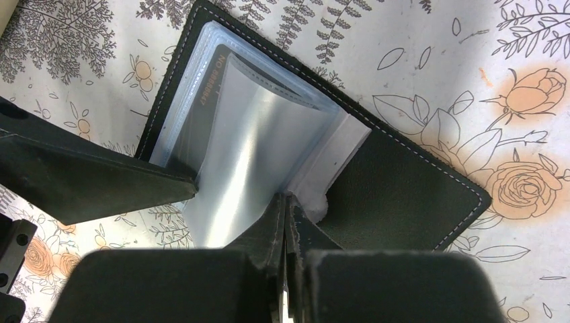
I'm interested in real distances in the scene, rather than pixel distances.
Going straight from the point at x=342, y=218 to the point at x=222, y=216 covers 0.061 m.
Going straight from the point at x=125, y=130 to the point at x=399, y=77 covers 0.154 m.
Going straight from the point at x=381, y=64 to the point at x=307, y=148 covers 0.048 m.
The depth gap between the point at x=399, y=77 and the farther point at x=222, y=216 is 0.025 m.
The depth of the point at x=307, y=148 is 0.136 m.
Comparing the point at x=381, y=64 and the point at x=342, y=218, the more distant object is the point at x=342, y=218.
